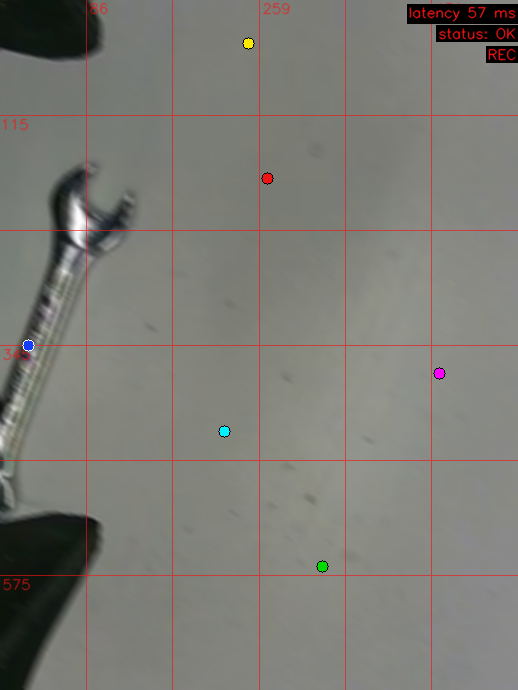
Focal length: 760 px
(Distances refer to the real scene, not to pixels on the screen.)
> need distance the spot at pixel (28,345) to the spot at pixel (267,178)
~11.6 cm
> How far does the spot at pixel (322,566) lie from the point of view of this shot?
~31.9 cm
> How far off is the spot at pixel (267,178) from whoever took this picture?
~28.1 cm
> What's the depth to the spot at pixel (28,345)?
~30.0 cm
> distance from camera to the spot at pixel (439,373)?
~29.7 cm
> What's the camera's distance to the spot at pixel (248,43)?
~26.9 cm
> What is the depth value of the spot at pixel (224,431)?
~30.6 cm
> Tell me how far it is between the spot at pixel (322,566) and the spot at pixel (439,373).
~9.3 cm
